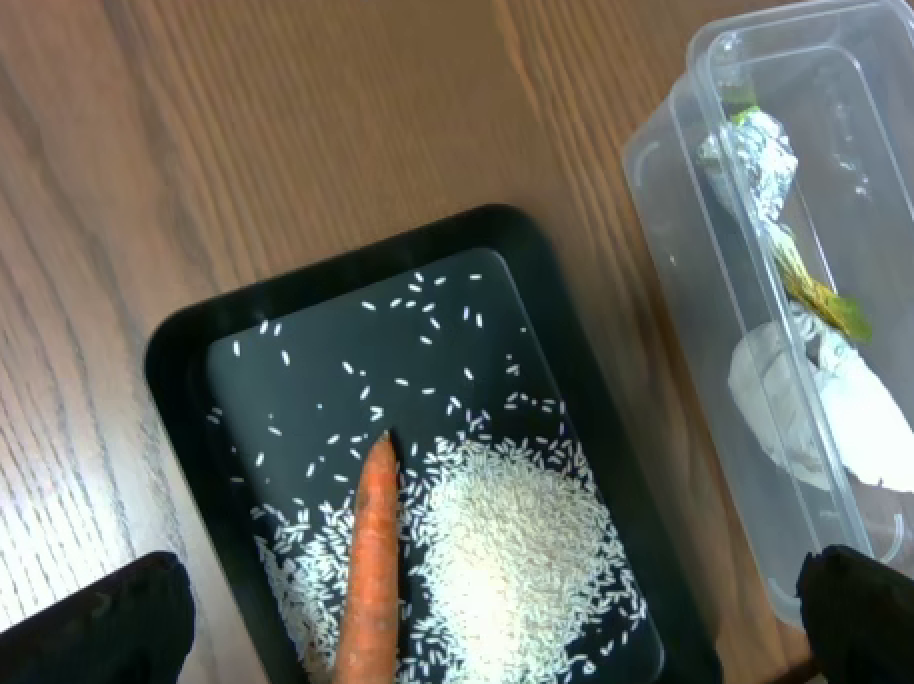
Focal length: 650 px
Relative to the jaws, the side-to-side position of the white tissue is 210 mm to the right.
The sideways correction needed to align the end effector with the carrot is 53 mm to the left.
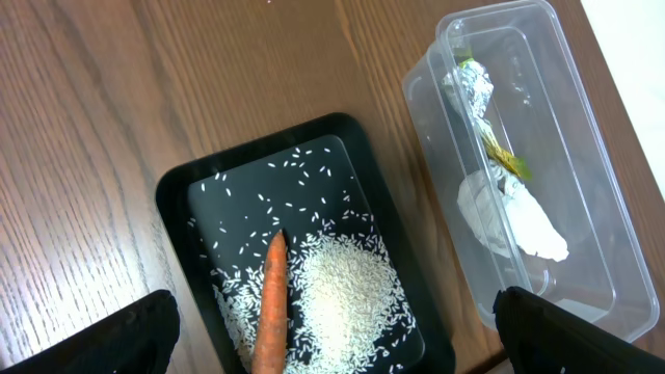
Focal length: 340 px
Relative to the jaws, the side-to-side position of the carrot is 55 mm to the left.
The sideways correction needed to align the end effector with the white tissue is 209 mm to the right.
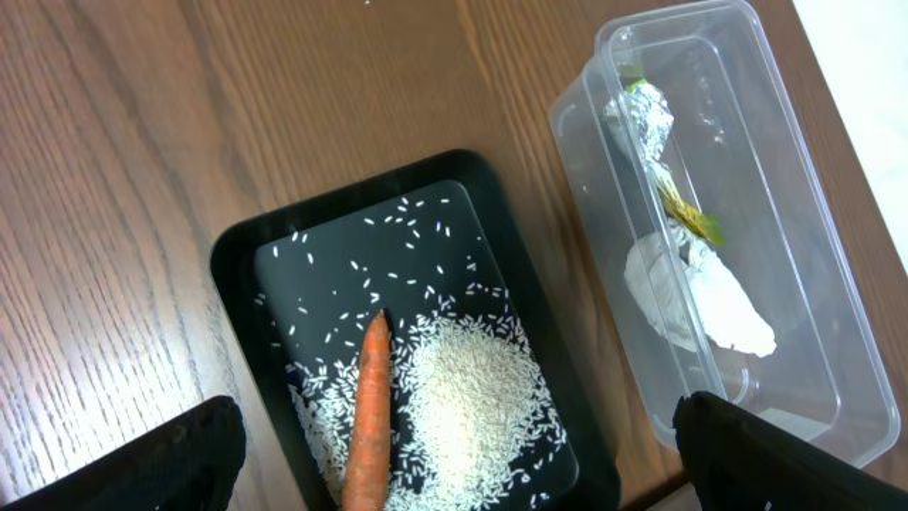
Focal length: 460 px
Relative to the jaws, the side-to-side position of the black tray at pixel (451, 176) is 3 mm to the left.
The sideways correction needed to align the end effector with the white tissue is 210 mm to the right.
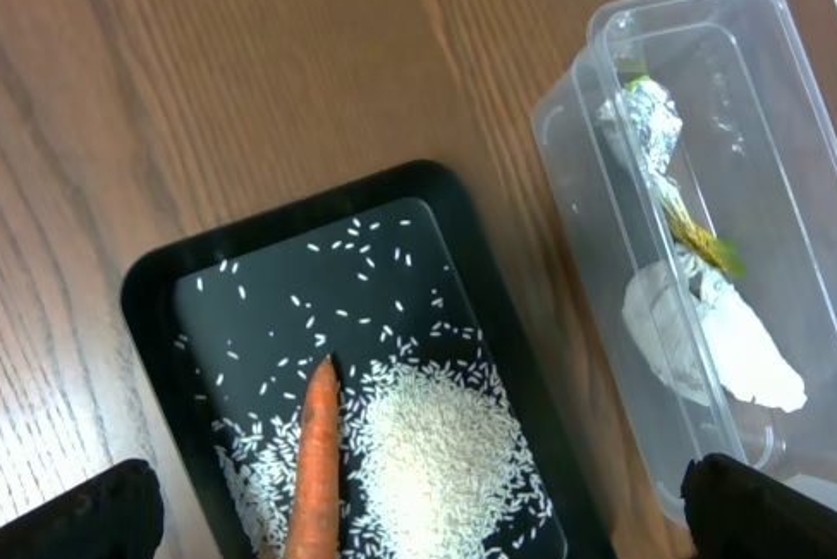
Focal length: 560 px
Relative to the jaws, the side-to-side position of the black tray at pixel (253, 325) is 91 mm to the left.
The sideways correction needed to align the end effector with the carrot is 53 mm to the left.
